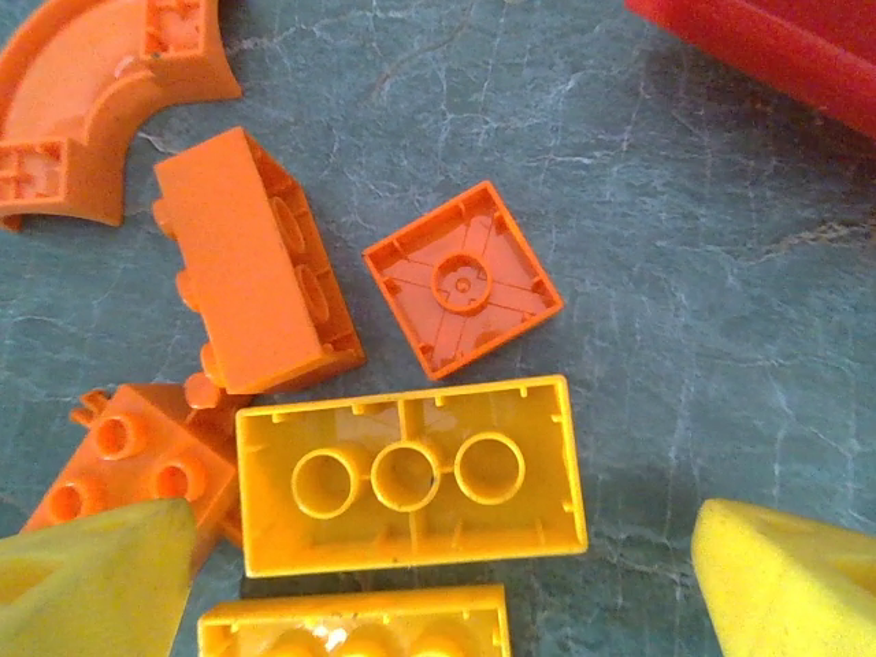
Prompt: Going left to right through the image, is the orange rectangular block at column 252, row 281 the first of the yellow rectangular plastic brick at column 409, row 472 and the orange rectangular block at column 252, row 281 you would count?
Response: yes

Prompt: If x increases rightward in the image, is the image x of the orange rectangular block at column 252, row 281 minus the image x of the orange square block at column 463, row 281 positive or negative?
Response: negative

